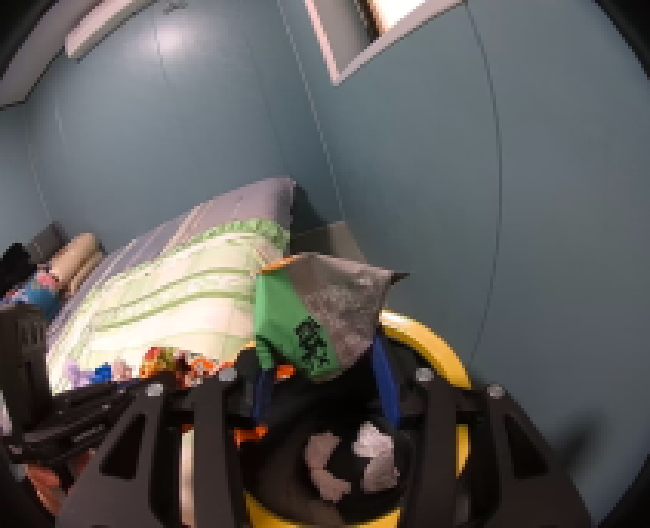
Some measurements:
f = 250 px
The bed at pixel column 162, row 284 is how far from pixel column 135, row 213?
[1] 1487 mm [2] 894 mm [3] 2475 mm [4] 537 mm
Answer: 1
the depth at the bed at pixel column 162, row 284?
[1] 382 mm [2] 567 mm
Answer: 2
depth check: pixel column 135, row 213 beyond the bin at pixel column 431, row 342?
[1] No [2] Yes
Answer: 2
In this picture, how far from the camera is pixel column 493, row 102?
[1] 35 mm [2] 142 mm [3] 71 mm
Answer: 2
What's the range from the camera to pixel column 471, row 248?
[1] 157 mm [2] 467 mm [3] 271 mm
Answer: 3
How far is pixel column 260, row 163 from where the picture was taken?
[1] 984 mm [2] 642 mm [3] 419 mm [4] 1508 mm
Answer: 4
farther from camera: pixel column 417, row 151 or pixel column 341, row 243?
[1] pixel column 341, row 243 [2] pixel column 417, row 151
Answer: 1
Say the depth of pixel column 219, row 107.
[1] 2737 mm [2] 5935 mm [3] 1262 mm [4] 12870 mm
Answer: 3
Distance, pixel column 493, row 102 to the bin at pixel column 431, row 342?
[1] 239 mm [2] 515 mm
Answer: 1
